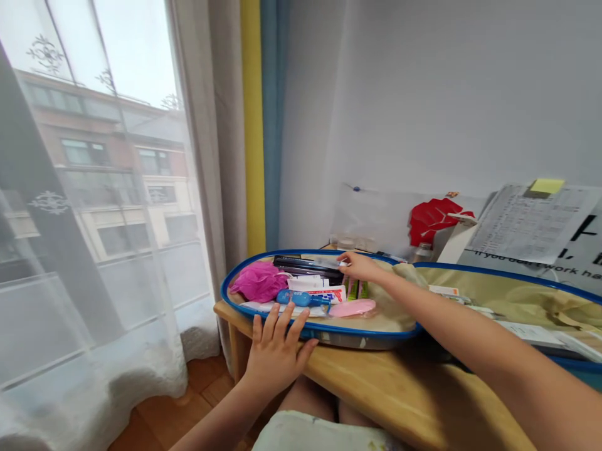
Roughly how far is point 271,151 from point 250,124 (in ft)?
0.412

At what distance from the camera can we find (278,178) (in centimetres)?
81.5

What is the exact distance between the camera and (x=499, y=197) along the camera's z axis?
57.2 cm

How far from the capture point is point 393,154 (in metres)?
1.028

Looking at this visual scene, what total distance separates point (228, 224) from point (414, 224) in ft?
2.263

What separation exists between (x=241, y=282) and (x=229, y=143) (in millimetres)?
509

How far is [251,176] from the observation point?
0.677 m

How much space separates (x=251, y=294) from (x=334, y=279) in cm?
22.6

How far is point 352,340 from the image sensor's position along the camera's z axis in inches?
12.40

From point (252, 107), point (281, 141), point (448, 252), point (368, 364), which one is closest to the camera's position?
point (368, 364)

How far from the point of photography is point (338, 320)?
35.6 centimetres

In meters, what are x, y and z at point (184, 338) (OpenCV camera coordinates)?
(-0.556, 0.721, 0.983)

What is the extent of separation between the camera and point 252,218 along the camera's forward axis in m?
0.745

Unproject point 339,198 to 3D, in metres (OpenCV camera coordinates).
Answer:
(0.178, -0.164, 0.893)

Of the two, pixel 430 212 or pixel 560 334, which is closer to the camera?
pixel 560 334

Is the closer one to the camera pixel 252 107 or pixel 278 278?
pixel 278 278

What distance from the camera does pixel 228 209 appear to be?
26.68 inches

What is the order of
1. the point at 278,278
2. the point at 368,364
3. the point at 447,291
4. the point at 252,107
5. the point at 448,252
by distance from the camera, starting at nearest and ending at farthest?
the point at 368,364 < the point at 278,278 < the point at 447,291 < the point at 252,107 < the point at 448,252

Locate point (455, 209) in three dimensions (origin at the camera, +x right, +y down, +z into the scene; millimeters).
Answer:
(534, -74, 643)

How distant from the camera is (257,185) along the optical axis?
702 mm

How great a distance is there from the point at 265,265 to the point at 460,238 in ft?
2.099

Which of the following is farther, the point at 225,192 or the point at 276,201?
the point at 276,201

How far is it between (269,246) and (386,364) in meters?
0.657
